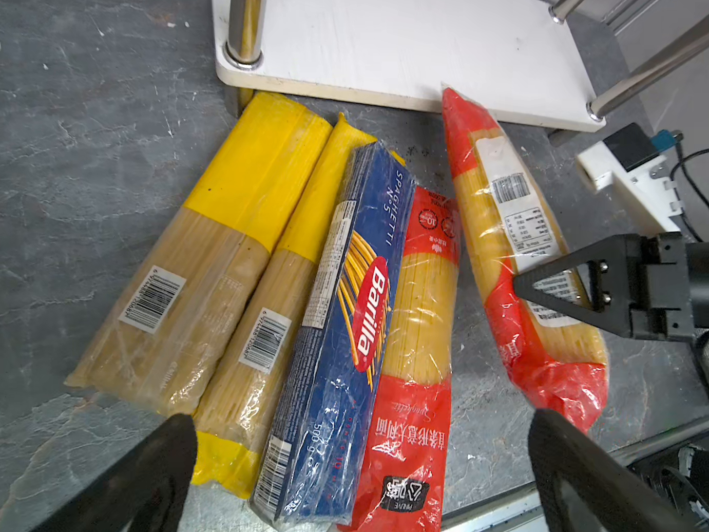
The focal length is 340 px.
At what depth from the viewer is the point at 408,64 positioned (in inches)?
13.22

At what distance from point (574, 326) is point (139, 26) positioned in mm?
442

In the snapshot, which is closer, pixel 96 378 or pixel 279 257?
pixel 96 378

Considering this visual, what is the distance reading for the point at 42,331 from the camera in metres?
0.236

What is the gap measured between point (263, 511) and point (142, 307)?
0.465 ft

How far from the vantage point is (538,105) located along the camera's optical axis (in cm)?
40.5

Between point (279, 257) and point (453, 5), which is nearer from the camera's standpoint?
point (279, 257)

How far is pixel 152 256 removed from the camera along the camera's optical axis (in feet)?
0.808

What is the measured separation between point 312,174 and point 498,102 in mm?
233

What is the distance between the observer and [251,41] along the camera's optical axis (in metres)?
0.249

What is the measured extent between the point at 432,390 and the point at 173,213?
254mm

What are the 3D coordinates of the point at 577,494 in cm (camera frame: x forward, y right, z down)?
(7.8, 4.9, 4.7)

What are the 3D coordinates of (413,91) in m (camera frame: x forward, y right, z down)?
(0.329, 0.058, -0.162)

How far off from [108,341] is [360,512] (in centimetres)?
20.1

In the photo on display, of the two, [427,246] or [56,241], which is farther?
[427,246]

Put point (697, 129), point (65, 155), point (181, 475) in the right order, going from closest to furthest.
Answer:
1. point (181, 475)
2. point (65, 155)
3. point (697, 129)

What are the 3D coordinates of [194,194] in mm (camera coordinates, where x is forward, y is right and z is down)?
(266, -123, -52)

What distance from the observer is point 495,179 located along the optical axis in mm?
294

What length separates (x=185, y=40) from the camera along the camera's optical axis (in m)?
0.322

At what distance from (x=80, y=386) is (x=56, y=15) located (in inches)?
11.33

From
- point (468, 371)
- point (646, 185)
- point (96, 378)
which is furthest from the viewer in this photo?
point (468, 371)

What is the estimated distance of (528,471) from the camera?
347mm

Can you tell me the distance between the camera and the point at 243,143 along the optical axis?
28.9cm
